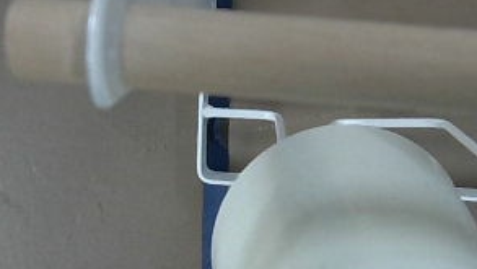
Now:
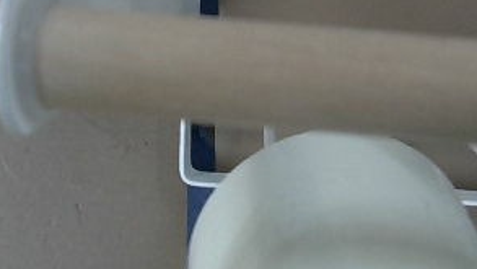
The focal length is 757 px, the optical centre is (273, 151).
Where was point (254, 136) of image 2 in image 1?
[266, 136]
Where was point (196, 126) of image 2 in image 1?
[211, 129]
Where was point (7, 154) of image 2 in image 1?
[36, 156]
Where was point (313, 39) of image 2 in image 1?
[340, 29]
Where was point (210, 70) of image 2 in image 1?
[259, 54]
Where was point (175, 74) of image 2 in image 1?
[231, 56]
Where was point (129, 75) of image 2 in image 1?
[195, 58]
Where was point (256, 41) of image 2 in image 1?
[295, 31]
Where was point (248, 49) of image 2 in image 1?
[289, 37]
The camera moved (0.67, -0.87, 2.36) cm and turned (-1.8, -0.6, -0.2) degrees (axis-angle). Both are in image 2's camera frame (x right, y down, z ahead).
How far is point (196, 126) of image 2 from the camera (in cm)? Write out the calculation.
Match in image 1: (211, 129)
Lens distortion: small
With the camera's turn undone = (211, 129) rotated by (1.8, 0.6, 0.2) degrees = (219, 105)
Shift in x = 219 - 196 = 23 px
Pixels from centre = 219 - 273 = -54 px
Depth = (focal length * move right - pixels from centre * move ahead) / shift = (757 * 0.67 - (-54) * 2.36) / 23 = (507.19 - (-127.44)) / 23 = 634.63 / 23 = 27.6 cm
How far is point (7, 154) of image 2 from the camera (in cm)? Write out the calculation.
Match in image 1: (36, 156)
Lens distortion: small
With the camera's turn undone = (36, 156) rotated by (1.8, 0.6, 0.2) degrees = (45, 131)
Shift in x = 45 - 7 = 38 px
Pixels from centre = 45 - 273 = -228 px
Depth = (focal length * move right - pixels from centre * move ahead) / shift = (757 * 0.67 - (-228) * 2.36) / 38 = (507.19 - (-538.08)) / 38 = 1045.27 / 38 = 27.5 cm
